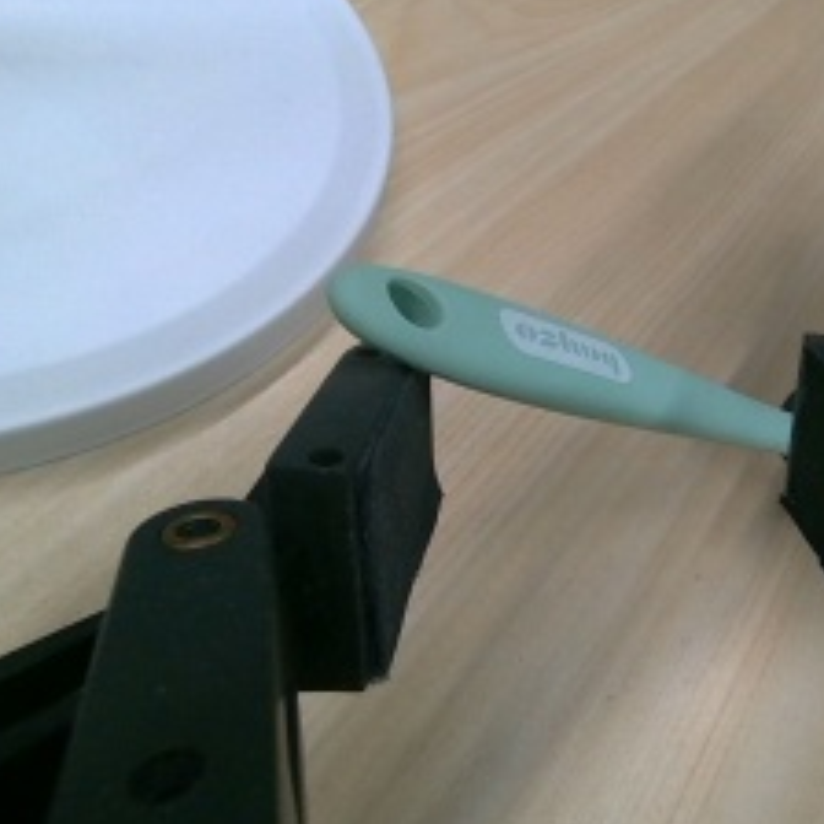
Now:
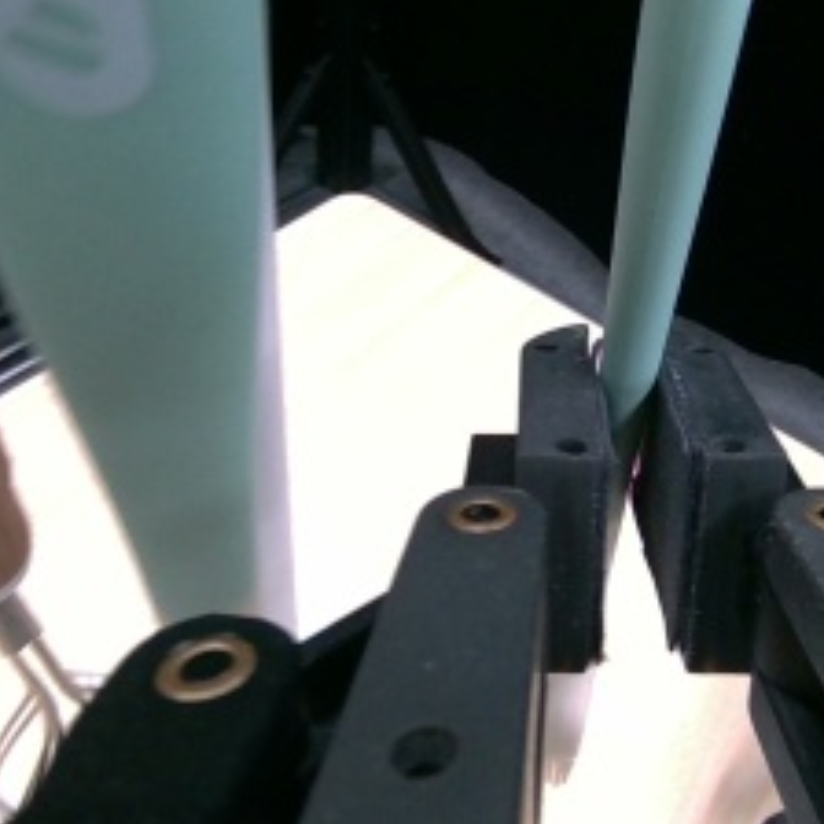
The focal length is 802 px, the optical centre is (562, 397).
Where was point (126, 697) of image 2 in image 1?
on the gripper
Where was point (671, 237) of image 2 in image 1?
moved
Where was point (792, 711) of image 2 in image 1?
on the gripper
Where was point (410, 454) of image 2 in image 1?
out of view
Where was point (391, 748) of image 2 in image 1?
on the gripper
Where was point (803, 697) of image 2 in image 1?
on the gripper
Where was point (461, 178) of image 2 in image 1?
out of view
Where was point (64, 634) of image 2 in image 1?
out of view
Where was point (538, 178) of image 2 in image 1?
out of view
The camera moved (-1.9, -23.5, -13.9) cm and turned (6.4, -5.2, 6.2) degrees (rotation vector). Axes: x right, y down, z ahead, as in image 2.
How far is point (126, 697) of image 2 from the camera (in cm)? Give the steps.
Same point in image 1: it moves with the camera, so can't triangulate
Estimated depth ≈ 5.7 cm
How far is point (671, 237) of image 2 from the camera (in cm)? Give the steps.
Same point in image 1: it moved, so can't triangulate
Estimated depth ≈ 8.3 cm
